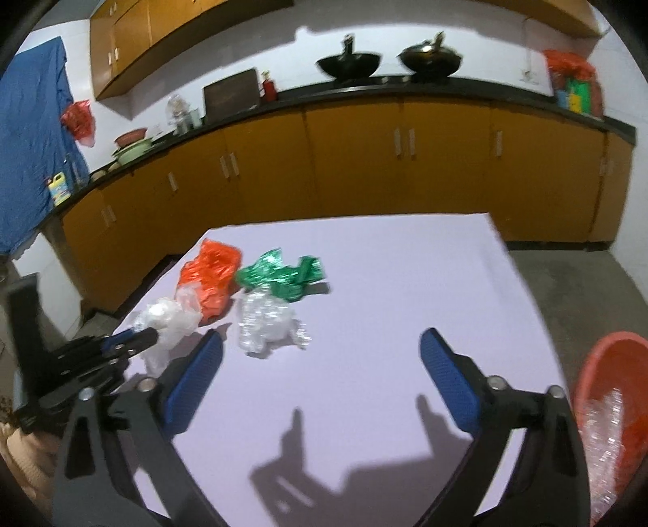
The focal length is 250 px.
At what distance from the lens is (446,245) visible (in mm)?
334

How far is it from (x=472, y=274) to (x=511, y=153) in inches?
35.04

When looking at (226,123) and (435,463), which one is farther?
(226,123)

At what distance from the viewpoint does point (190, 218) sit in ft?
4.13

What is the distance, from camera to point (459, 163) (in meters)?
0.83

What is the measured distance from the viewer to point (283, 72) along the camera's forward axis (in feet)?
3.83

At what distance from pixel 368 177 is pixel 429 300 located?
2.663 ft

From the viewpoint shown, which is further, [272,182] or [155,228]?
[155,228]

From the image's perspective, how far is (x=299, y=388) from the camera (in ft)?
0.67

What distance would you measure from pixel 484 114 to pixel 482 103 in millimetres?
48

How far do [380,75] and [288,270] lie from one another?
139.1 centimetres

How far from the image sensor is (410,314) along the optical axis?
9.85 inches

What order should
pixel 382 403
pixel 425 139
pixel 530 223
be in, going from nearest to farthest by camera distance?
1. pixel 382 403
2. pixel 425 139
3. pixel 530 223

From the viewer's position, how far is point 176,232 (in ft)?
4.40

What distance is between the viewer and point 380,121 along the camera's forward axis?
81.4cm

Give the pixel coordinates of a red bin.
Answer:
[608,389]

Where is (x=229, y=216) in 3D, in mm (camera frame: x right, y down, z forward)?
(-482, -252, 1203)

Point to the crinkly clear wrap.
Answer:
(265, 322)

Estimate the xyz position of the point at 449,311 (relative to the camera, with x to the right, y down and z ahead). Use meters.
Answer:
(0.137, 0.050, 0.241)
